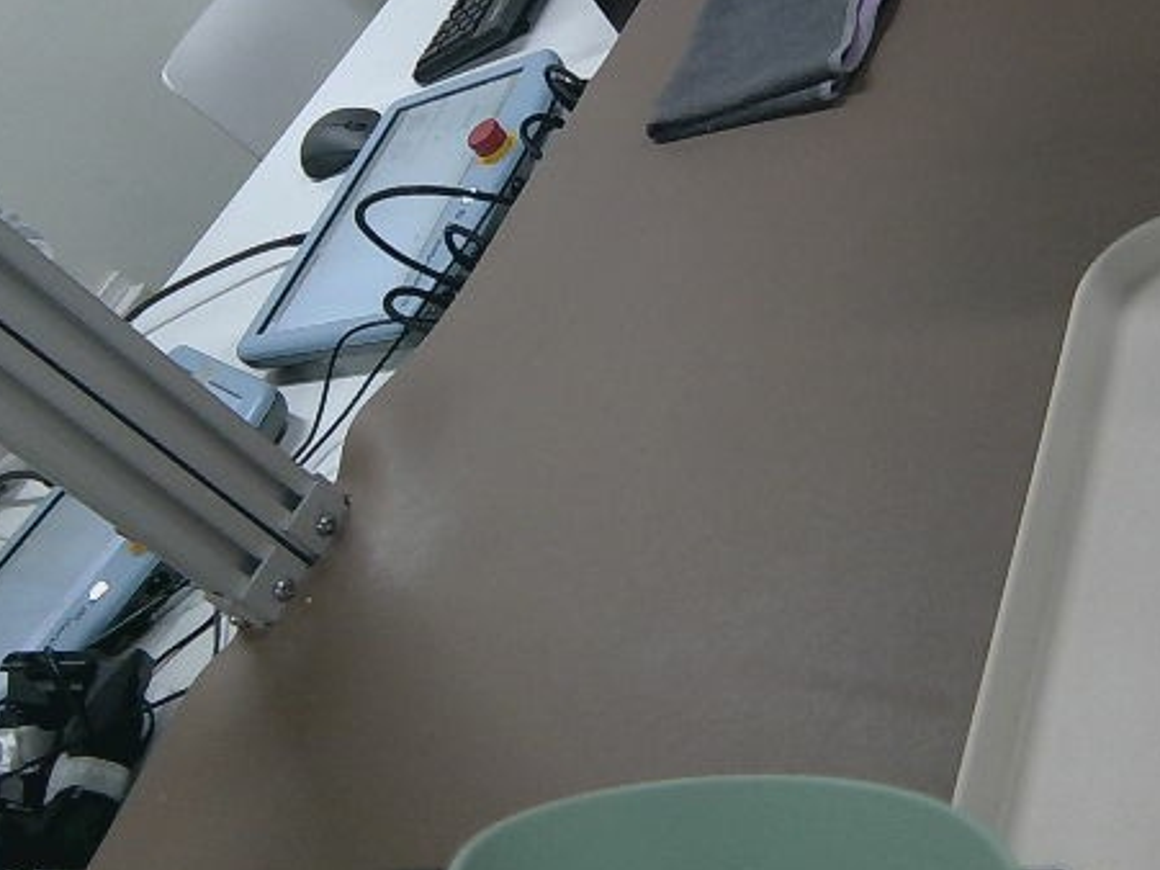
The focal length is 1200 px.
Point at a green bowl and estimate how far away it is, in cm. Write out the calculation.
Position in the image: (695, 827)
Opposite edges: (489, 827), (978, 827)
Apparent size = 978 - 489 = 489 px
Actual size: about 7.4 cm
Distance from the camera = focal length * actual size / apparent size = 1200 * 7.4 / 489 = 18.2 cm
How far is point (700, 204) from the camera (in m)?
0.563
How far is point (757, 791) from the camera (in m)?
0.187
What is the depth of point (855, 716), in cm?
33.8
